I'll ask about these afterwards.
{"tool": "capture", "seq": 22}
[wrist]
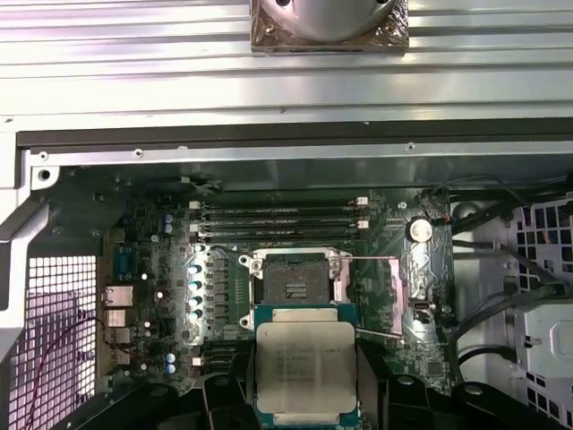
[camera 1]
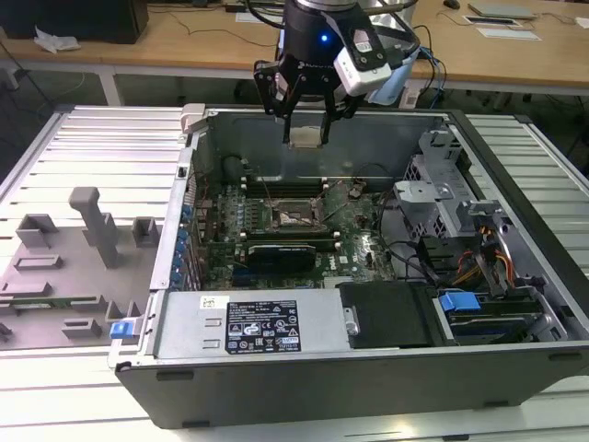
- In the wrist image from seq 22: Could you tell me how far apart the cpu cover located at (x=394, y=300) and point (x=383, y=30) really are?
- 26.3cm.
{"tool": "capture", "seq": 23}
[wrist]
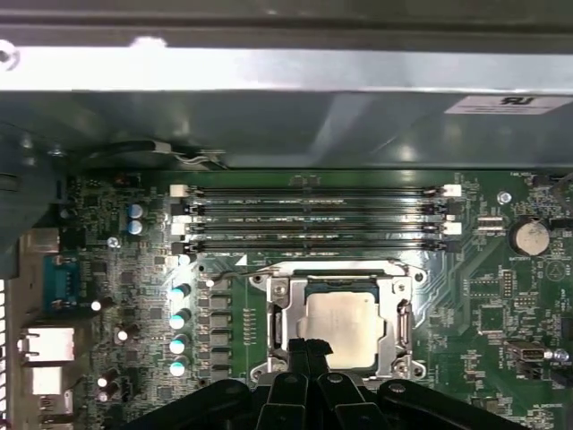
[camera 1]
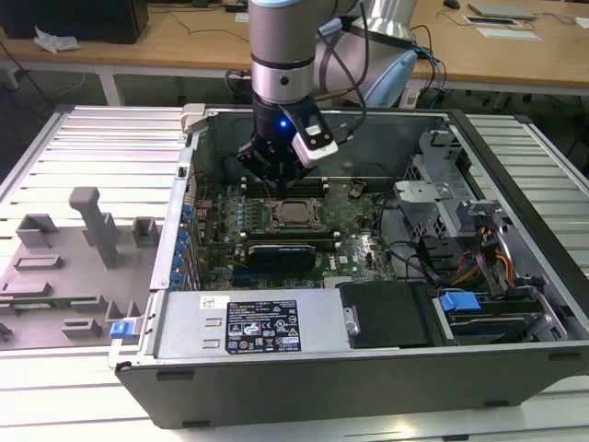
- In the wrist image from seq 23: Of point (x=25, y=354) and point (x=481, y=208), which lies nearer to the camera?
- Point (x=25, y=354).
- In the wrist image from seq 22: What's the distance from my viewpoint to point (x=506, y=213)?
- 33.3cm.
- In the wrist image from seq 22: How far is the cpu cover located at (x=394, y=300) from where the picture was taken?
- 31.9cm.
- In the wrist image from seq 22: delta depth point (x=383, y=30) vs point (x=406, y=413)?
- 25.7cm.
